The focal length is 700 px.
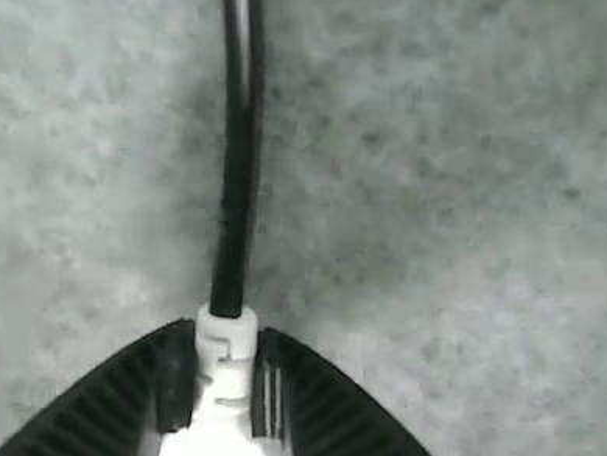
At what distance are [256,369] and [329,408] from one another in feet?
0.07

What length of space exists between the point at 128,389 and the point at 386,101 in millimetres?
60

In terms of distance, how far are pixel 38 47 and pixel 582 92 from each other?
82 mm

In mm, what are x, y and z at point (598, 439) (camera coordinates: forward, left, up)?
(154, -63, -46)

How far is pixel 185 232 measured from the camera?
0.12 meters

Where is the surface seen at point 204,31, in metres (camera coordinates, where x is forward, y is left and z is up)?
(0.101, 0.014, 0.028)

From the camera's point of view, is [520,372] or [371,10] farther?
[520,372]

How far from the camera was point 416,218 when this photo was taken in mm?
122

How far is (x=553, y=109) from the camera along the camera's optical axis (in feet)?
0.37

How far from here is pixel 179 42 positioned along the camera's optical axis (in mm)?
102

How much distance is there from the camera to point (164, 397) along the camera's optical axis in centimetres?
10.9

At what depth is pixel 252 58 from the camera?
9.7 centimetres

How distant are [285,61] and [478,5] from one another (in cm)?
2.9

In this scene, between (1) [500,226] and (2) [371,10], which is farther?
(1) [500,226]

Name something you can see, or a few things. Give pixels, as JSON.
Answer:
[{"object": "black cable", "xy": [237, 94]}]

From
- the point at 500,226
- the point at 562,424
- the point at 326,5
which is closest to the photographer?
the point at 326,5

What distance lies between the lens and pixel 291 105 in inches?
4.28

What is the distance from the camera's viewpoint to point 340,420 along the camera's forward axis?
4.07 inches
